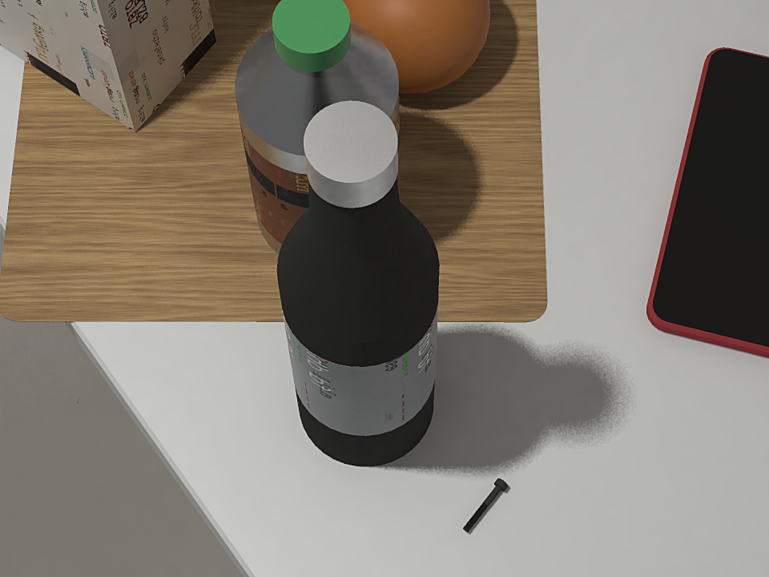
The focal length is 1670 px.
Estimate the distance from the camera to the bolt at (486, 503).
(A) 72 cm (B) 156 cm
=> A
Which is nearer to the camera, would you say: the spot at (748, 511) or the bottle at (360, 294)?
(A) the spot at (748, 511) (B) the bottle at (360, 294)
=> B
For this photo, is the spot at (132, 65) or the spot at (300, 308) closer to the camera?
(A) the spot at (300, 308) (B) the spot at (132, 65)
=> A
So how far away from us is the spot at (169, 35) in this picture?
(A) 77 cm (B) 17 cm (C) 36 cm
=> A
